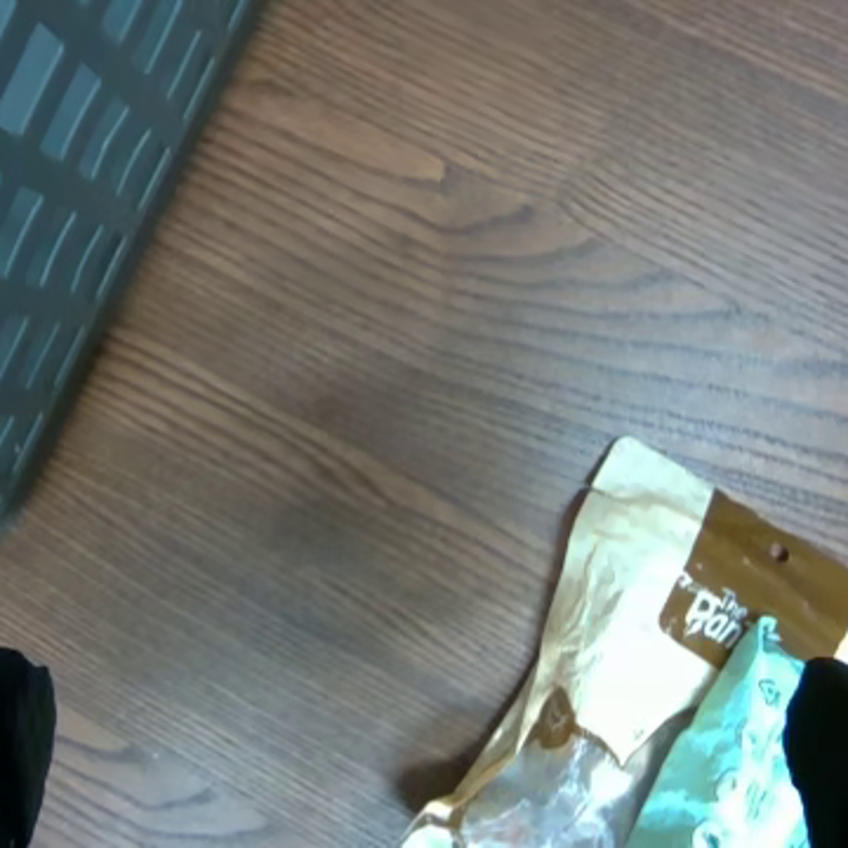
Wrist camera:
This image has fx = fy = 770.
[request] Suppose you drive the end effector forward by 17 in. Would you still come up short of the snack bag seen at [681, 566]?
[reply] No.
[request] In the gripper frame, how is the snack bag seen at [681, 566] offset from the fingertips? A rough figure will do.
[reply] You'd move 11 cm to the right, 11 cm down and 18 cm forward.
